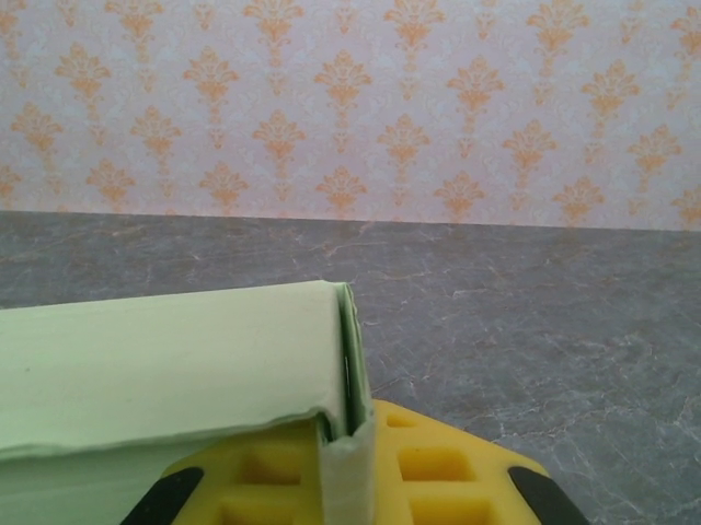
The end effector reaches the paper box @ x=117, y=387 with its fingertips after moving 2 inches left, 1 inch up and 0 inches back.
